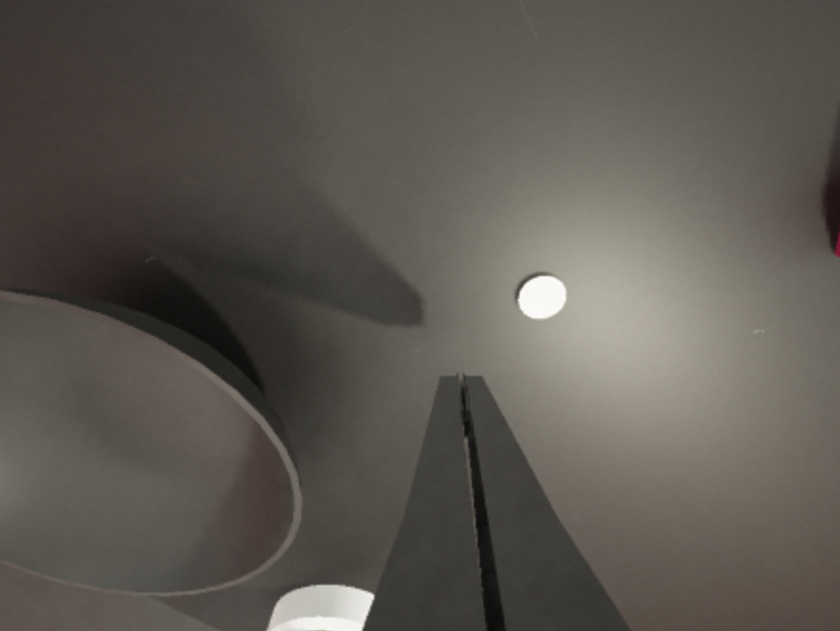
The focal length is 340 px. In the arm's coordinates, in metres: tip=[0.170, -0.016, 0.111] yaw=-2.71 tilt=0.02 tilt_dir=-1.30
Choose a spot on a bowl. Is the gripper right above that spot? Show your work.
Bowl: pixel (106, 447)
Spot straight below the gripper: (455, 342)
Offset right in the picture ~ -0.179 m
Offset up in the picture ~ -0.061 m
Picture right, in the arm's axes = (cos(yaw), sin(yaw)) = (cos(-2.71), sin(-2.71)) = (-0.908, -0.418)
Picture up, in the arm's axes = (-sin(yaw), cos(yaw)) = (0.418, -0.908)
Move = offset right * picture right + offset up * picture up = -0.179 * (-0.908, -0.418) + (-0.061) * (0.418, -0.908) = (0.137, 0.130) m
New position = tip + move = (0.170, -0.016) + (0.137, 0.130) = (0.307, 0.114) m
Distance to move = sqrt(0.137**2 + 0.130**2) = 0.189 m
Lined up (within 0.02 m)? 0.189 >= 0.02, so no
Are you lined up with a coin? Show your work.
Coin: pixel (541, 296)
Spot straight below the gripper: (455, 342)
Offset right in the picture ~ 0.035 m
Offset up in the picture ~ 0.024 m
Picture right, in the arm's axes = (cos(yaw), sin(yaw)) = (cos(-2.71), sin(-2.71)) = (-0.908, -0.418)
Picture up, in the arm's axes = (-sin(yaw), cos(yaw)) = (0.418, -0.908)
Move = offset right * picture right + offset up * picture up = 0.035 * (-0.908, -0.418) + 0.024 * (0.418, -0.908) = (-0.022, -0.036) m
New position = tip + move = (0.170, -0.016) + (-0.022, -0.036) = (0.148, -0.052) m
Distance to move = sqrt((-0.022)**2 + (-0.036)**2) = 0.042 m
Lined up (within 0.02 m)? 0.042 >= 0.02, so no
